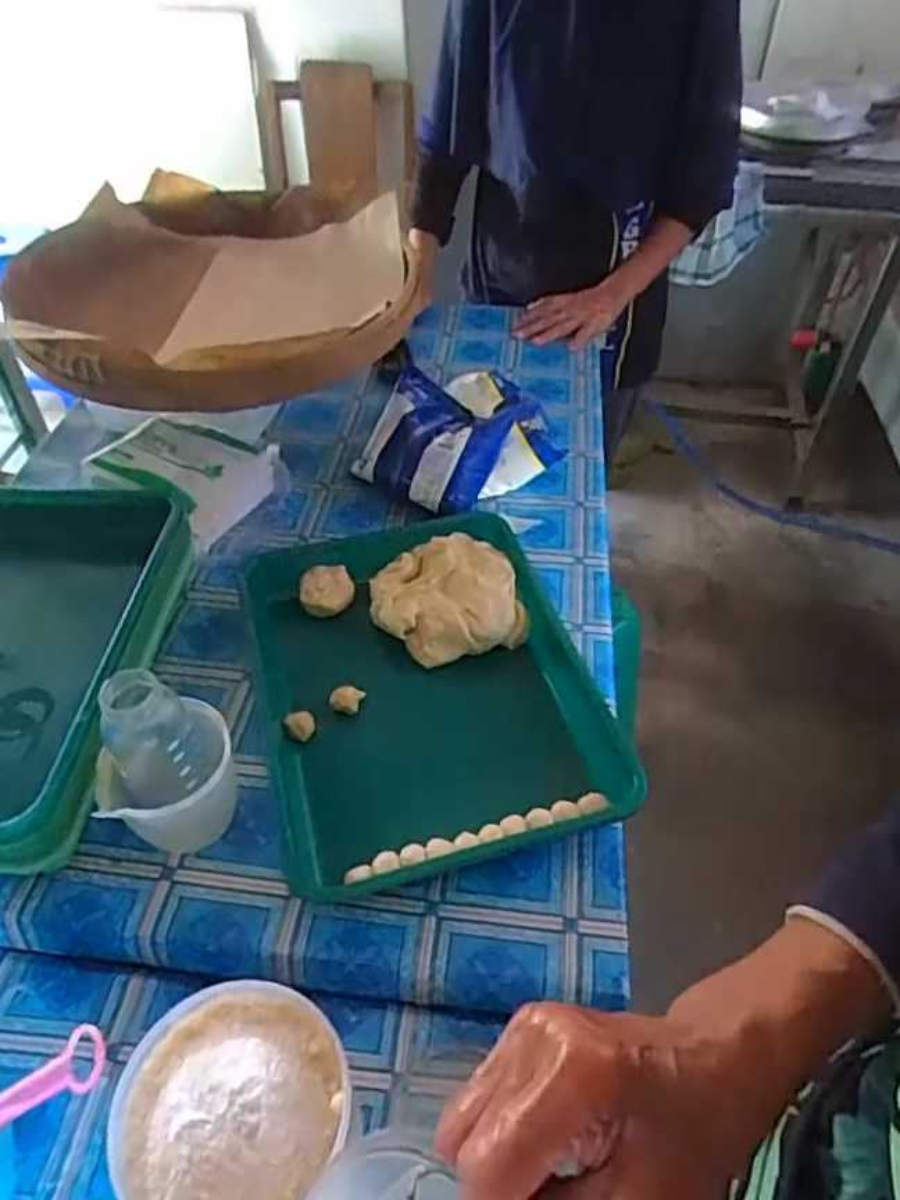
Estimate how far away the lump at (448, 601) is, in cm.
73.4
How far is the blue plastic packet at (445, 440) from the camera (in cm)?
87.1
